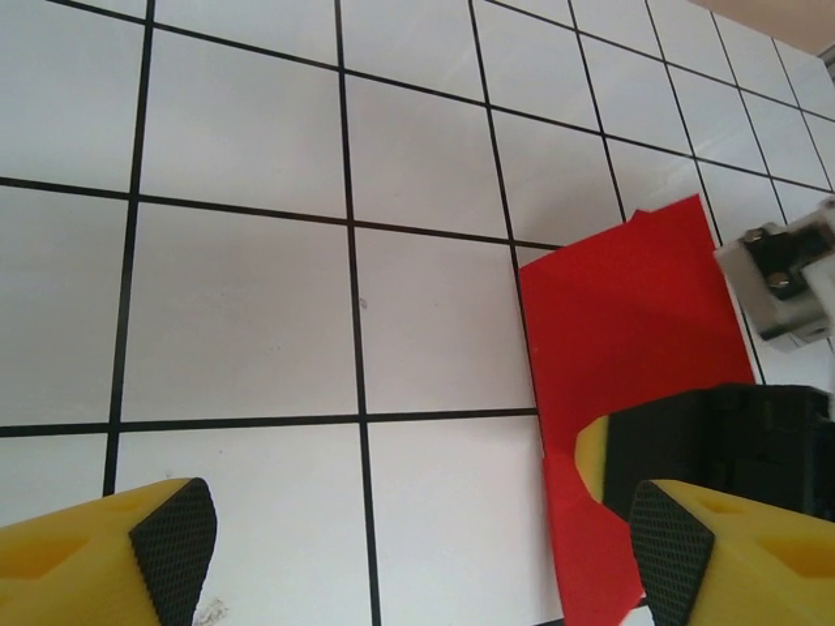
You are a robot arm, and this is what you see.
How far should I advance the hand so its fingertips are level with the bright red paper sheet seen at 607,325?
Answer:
14.9 centimetres.
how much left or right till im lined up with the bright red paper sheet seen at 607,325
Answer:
Right: 8.9 centimetres.
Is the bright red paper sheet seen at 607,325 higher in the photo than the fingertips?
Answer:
Yes.
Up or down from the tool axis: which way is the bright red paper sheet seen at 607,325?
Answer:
Down.
